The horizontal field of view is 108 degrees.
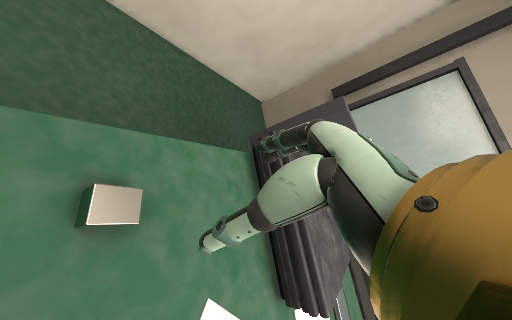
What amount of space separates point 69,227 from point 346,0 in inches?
79.11

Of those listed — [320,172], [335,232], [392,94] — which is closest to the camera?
[320,172]

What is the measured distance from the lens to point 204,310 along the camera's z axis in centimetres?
32.4

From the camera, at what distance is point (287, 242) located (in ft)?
1.583

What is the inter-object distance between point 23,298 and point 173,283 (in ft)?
0.534

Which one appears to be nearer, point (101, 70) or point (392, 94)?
point (101, 70)

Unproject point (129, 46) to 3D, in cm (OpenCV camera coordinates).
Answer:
(-80.3, -72.1, 118.0)

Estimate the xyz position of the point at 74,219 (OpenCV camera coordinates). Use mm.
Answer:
(-220, 72, 226)

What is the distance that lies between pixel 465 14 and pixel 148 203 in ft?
8.591

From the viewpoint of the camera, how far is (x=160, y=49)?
1.383m

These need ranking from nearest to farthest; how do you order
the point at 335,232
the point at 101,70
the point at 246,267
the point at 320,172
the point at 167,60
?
1. the point at 320,172
2. the point at 246,267
3. the point at 335,232
4. the point at 101,70
5. the point at 167,60

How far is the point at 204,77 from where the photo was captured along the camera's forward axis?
5.658 ft

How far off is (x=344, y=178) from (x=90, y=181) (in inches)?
12.30

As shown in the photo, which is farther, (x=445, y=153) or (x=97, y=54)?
(x=445, y=153)

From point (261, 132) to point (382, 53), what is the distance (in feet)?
6.615

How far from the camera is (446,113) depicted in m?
1.124

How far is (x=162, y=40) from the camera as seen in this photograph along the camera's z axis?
1.425 metres

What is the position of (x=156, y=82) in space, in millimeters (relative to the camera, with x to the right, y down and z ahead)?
(-681, -530, 1272)

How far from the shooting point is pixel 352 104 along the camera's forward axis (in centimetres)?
139.5

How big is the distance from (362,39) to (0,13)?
2453mm

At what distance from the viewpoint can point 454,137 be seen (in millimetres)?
1097

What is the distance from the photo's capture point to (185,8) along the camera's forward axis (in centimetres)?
126.7

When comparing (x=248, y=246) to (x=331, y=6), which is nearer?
(x=248, y=246)
